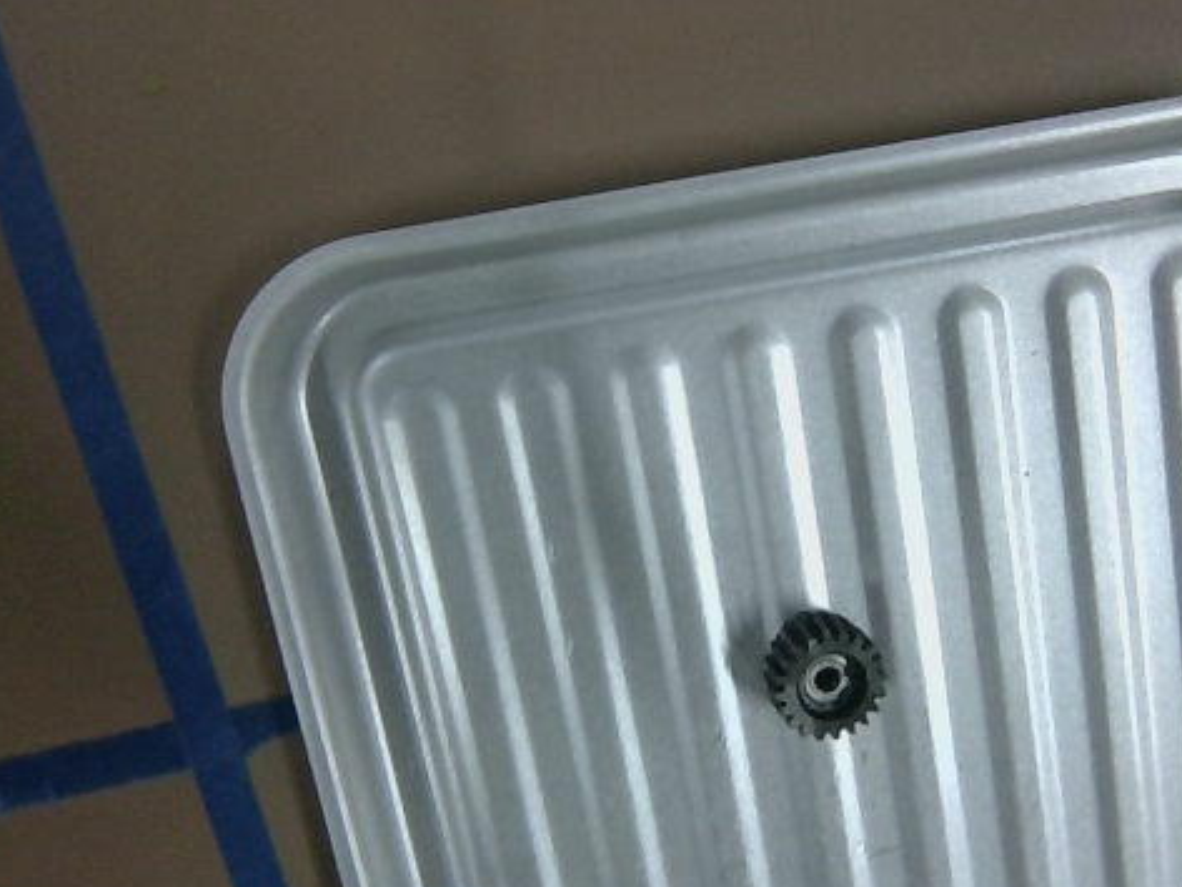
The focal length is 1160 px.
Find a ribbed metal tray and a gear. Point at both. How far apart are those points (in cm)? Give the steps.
Ribbed metal tray: pixel (1020, 397), depth ≈ 21.8 cm
Gear: pixel (825, 665), depth ≈ 21.6 cm
Gap across the image ≈ 6.2 cm
Depth gap = 21.8 − 21.6 = 0.2 cm
Straight-line distance = √(gap across the image² + depth gap²) = √(6.2² + 0.2²) = 6.2 cm
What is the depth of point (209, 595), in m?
0.213
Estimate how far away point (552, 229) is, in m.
0.201
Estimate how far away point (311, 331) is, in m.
0.201
